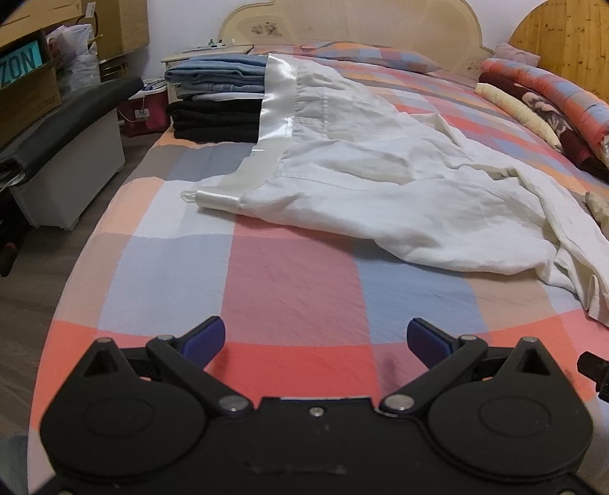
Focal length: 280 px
Need the farther of the spot at x=471, y=122 and the spot at x=391, y=37 from the camera. Reply in plain English. Answer: Given the spot at x=471, y=122 and the spot at x=391, y=37, the farther one from the lens is the spot at x=391, y=37.
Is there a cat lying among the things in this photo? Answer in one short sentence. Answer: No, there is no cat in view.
Now find how far the checked bedspread at x=297, y=274 is from the spot at x=471, y=122. Roughly is fine. Reply in plain English. Answer: The estimated distance from the checked bedspread at x=297, y=274 to the spot at x=471, y=122 is 84 centimeters.
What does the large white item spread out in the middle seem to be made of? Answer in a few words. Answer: Fabric, with a shiny satin-like band
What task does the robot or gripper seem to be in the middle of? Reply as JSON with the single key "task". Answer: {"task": "folding or arranging laundry on a bed"}
i need the depth for the spot at x=510, y=122
Roughly is fine. Reply in plain English. Answer: The estimated depth of the spot at x=510, y=122 from the camera is 82 centimeters.
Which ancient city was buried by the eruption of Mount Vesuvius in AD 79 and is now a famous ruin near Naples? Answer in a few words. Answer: Pompeii
Tell which is farther away: the checked bedspread at x=297, y=274 or the spot at x=123, y=144. Reply in plain English. Answer: In terms of distance to the camera, between the checked bedspread at x=297, y=274 and the spot at x=123, y=144 the larger belongs to the spot at x=123, y=144.
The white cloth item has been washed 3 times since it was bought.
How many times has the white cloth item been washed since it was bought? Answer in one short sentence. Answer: It has been washed 3 times.
